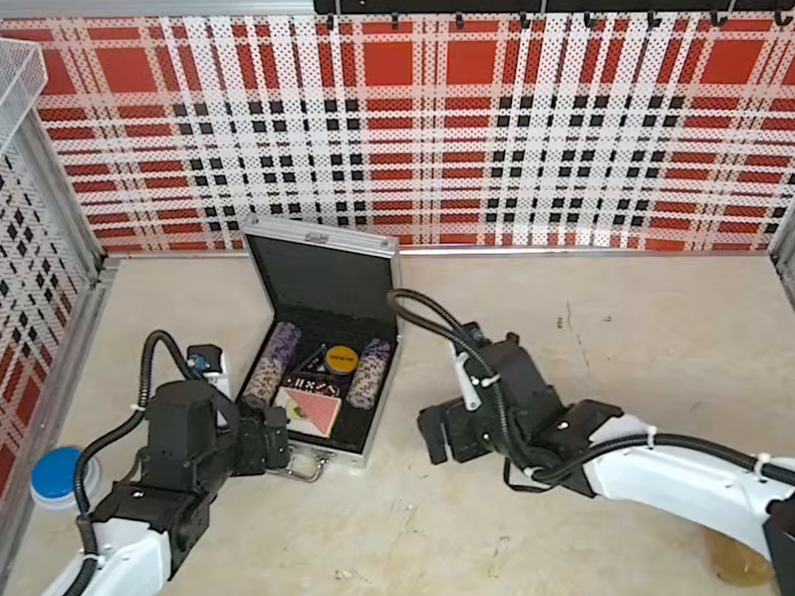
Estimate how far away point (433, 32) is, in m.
0.97
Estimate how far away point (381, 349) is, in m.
1.06
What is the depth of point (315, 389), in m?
1.04
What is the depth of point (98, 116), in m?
1.06
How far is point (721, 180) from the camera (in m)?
1.17
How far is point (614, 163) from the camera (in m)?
1.16
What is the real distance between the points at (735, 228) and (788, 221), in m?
0.08
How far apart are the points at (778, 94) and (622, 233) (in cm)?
32.0
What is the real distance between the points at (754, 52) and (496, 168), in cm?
39.2
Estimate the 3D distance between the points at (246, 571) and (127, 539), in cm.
35.7
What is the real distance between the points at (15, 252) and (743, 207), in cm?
113.6
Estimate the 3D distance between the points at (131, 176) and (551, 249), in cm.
70.8
